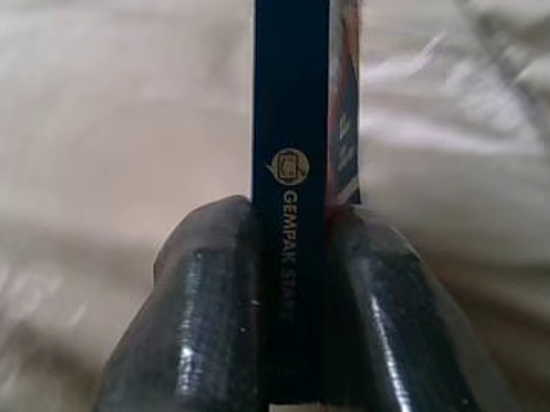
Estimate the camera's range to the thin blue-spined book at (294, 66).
0.084 m.

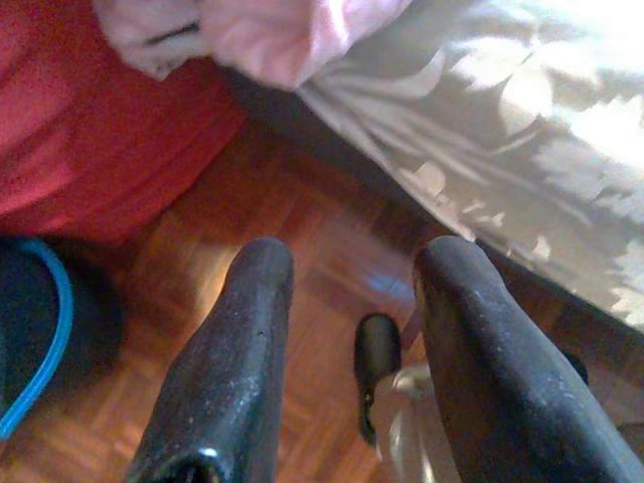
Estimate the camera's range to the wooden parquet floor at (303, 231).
0.632 m.

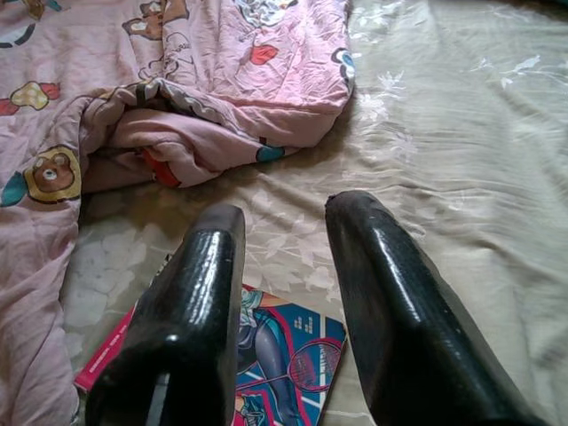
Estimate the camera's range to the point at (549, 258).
0.349 m.

